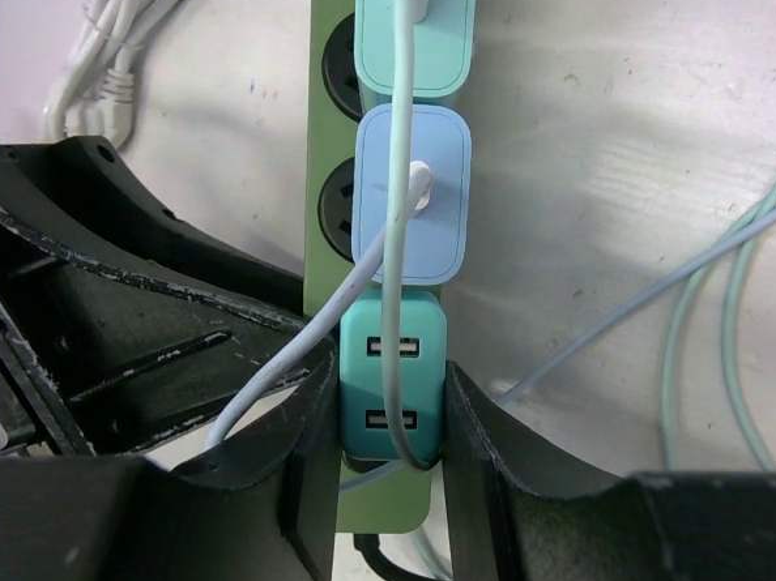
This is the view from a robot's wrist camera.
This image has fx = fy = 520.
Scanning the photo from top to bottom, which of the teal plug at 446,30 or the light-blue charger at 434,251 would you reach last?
The light-blue charger
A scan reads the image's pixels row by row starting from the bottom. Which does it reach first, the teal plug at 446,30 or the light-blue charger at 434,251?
The light-blue charger
